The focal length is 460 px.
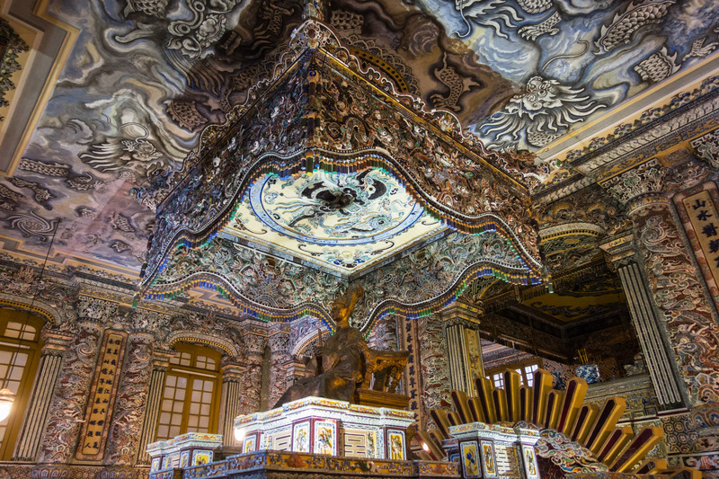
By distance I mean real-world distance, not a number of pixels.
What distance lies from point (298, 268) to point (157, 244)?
5.84 ft

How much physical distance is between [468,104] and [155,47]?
3348 mm

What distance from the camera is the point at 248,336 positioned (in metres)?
11.0

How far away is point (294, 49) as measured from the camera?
3.63 m

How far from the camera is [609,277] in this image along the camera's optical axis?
913 cm

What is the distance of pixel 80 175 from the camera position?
6.43 meters

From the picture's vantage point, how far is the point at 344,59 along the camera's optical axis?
12.2 ft

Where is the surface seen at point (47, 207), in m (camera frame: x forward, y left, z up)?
(7.19, 4.85, 0.50)

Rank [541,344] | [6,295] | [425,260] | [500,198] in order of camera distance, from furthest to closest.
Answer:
[541,344] → [6,295] → [425,260] → [500,198]

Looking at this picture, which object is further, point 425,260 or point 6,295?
point 6,295

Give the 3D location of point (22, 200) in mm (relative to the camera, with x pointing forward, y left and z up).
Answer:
(7012, 5097, 585)

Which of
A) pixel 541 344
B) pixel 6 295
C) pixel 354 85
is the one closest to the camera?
pixel 354 85

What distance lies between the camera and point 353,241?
220 inches

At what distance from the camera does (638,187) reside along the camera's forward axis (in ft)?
18.5

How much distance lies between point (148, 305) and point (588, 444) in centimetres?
894

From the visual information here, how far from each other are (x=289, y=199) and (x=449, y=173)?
1.66 meters

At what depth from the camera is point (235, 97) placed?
514 cm

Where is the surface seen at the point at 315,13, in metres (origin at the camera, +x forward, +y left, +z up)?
(3.50, 0.33, 1.70)

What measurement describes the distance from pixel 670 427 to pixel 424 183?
3570mm

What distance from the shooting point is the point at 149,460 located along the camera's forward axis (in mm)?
8617

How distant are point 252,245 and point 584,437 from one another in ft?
13.3

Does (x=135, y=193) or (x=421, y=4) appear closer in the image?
(x=421, y=4)

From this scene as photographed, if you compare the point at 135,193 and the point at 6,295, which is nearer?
the point at 135,193
